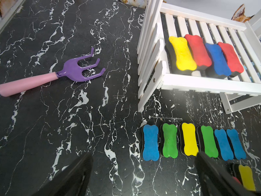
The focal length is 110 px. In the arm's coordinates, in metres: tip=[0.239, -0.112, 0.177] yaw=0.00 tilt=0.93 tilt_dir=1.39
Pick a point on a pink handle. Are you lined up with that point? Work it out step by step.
Pink handle: pixel (42, 79)
Going straight down, the gripper lands at: (126, 153)
Offset right in the image: about -0.203 m
Offset up in the image: about 0.143 m
Image right, in the arm's axes = (cos(yaw), sin(yaw)) = (cos(0.00), sin(0.00)) = (1.000, 0.000)
Image up, in the arm's axes = (-sin(yaw), cos(yaw)) = (0.000, 1.000)
Move = offset right * image right + offset up * image up = -0.203 * (1.000, 0.000) + 0.143 * (0.000, 1.000) = (-0.203, 0.143) m
New position = tip + move = (0.239, -0.112) + (-0.203, 0.143) = (0.036, 0.031) m
Distance to move = sqrt((-0.203)^2 + 0.143^2) = 0.248 m
Lined up (within 0.02 m)? 0.248 >= 0.02, so no
